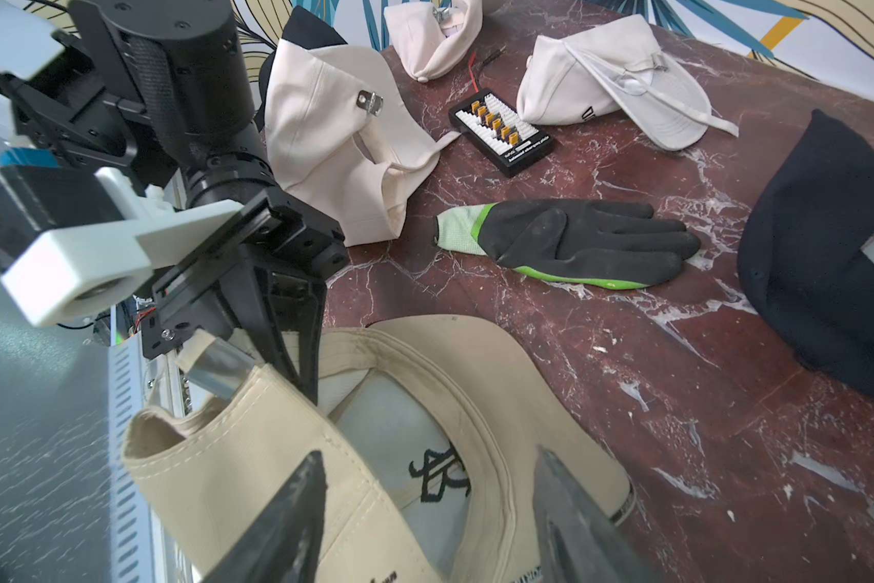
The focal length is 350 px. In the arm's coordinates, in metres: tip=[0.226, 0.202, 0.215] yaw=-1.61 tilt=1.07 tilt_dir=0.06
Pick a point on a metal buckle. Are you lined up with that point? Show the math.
Metal buckle: pixel (219, 369)
Going straight down, the gripper lands at: (474, 502)
Gap right in the picture ≈ -0.099 m
Gap up in the picture ≈ 0.040 m
Picture right, in the arm's axes = (cos(yaw), sin(yaw)) = (cos(-1.61), sin(-1.61)) = (-0.039, -0.999)
Picture up, in the arm's axes = (-sin(yaw), cos(yaw)) = (0.999, -0.039)
Move = gap right × picture right + gap up × picture up = -0.099 × (-0.039, -0.999) + 0.040 × (0.999, -0.039) = (0.044, 0.097) m
Goal = tip + move = (0.226, 0.202) + (0.044, 0.097) = (0.270, 0.299) m
Length of the move = √(0.044² + 0.097²) = 0.107 m
Lined up (within 0.02 m)? 0.107 ≥ 0.02, so no
